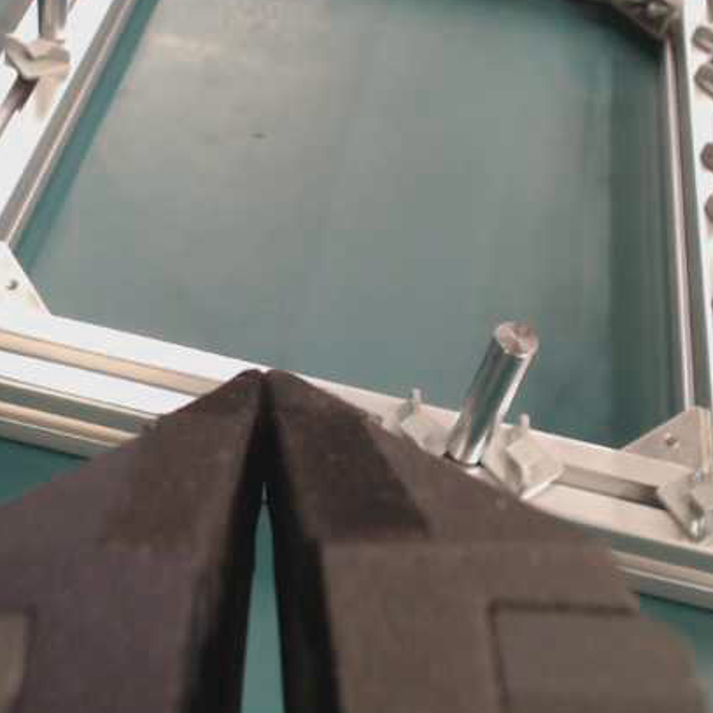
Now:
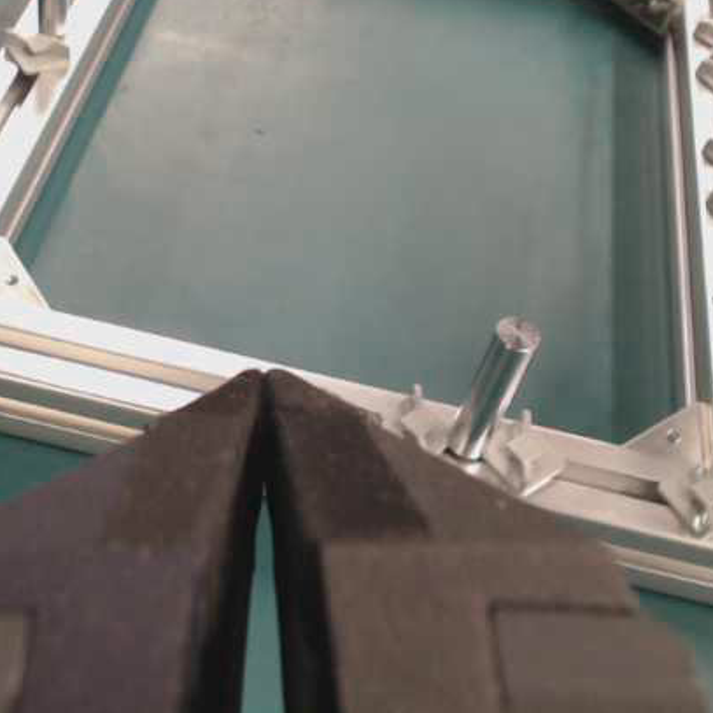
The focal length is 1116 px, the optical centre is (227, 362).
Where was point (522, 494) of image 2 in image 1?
[522, 498]
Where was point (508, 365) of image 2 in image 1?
[507, 369]
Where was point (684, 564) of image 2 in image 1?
[682, 569]
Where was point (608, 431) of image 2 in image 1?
[607, 436]
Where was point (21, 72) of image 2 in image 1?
[21, 77]
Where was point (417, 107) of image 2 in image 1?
[417, 111]
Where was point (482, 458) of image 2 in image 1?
[481, 462]
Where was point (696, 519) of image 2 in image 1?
[694, 524]
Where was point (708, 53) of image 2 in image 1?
[707, 57]
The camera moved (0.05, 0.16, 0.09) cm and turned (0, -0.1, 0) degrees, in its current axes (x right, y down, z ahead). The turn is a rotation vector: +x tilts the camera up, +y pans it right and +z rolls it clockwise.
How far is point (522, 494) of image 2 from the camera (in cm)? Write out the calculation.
Match in image 1: (522, 498)
Lens distortion: small
Corrected for the turn = (522, 498) rotated by (0, 0.1, 0) degrees = (524, 498)
Parallax in y = 498 - 494 = 4 px, too small to triangulate
Depth by eye ~ 32.9 cm
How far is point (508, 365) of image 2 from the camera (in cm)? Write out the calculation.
Match in image 1: (507, 369)
Lens distortion: small
Corrected for the turn = (507, 369) rotated by (0, 0.1, 0) degrees = (509, 369)
Parallax in y = 369 - 365 = 4 px, too small to triangulate
Depth by eye ~ 30.0 cm
